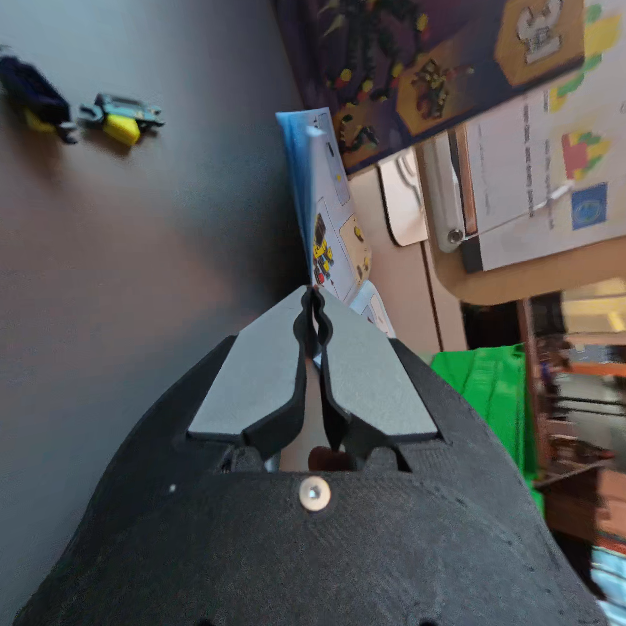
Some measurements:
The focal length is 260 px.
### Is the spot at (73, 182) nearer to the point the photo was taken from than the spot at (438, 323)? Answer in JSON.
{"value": true}

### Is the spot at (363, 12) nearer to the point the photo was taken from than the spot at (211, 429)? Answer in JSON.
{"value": false}

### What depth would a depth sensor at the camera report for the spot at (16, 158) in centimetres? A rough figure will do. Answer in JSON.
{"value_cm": 8}

